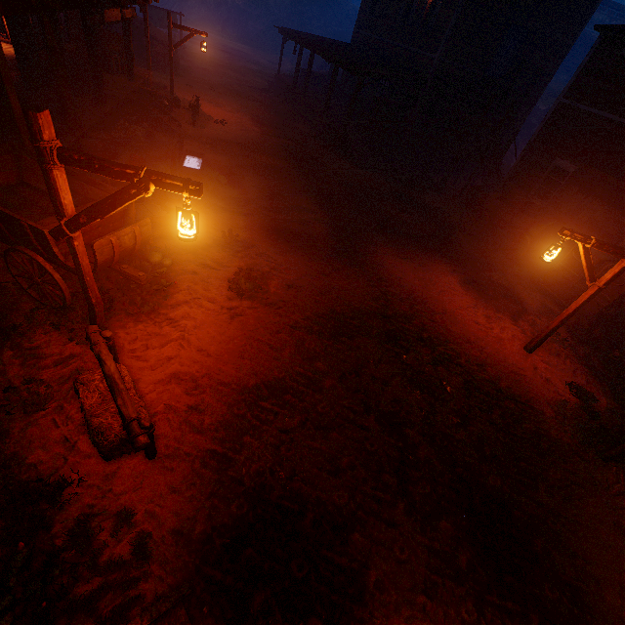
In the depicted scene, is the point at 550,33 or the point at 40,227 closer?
the point at 40,227

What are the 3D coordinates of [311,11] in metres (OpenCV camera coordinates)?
(-0.22, -45.07, 46.75)

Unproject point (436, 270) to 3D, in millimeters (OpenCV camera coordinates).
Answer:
(4012, -1380, 10148)

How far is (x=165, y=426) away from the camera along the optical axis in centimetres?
451

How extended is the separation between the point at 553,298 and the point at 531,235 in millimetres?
2506

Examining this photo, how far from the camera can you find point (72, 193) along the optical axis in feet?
19.4

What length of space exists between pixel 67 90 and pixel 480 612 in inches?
505

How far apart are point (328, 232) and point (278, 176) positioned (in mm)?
4092

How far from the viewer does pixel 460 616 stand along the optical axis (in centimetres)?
383

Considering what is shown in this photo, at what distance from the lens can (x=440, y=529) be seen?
4492 millimetres

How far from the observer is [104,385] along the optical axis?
419 centimetres

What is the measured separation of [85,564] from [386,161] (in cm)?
1925

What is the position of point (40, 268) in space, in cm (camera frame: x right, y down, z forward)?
(-511, -84, 588)

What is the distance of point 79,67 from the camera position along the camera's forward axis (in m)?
10.7

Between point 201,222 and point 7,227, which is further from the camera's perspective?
point 201,222

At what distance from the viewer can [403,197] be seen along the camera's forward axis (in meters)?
14.5

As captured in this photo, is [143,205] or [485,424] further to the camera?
[143,205]

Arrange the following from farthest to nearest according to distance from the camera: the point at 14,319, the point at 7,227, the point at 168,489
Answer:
the point at 14,319
the point at 7,227
the point at 168,489

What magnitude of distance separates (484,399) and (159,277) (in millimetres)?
7328

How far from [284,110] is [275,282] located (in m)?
18.2

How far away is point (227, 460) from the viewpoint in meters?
4.40

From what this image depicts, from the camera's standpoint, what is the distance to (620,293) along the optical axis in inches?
367

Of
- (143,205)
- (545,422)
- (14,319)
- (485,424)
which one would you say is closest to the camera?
(14,319)
